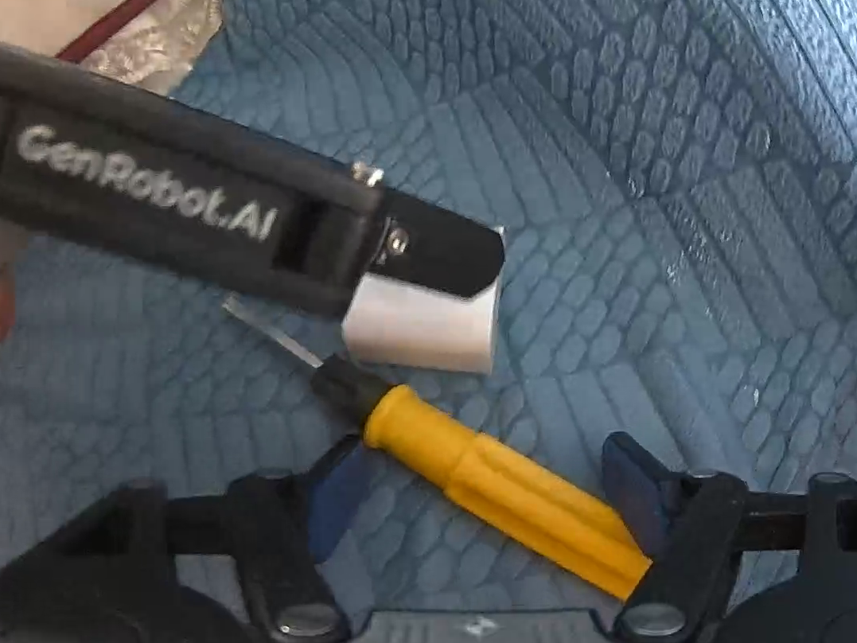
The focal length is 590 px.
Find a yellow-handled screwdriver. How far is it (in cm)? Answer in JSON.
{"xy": [542, 511], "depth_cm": 13.7}
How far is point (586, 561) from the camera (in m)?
0.132
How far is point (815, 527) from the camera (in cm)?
6.9
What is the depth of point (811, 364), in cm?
16.6
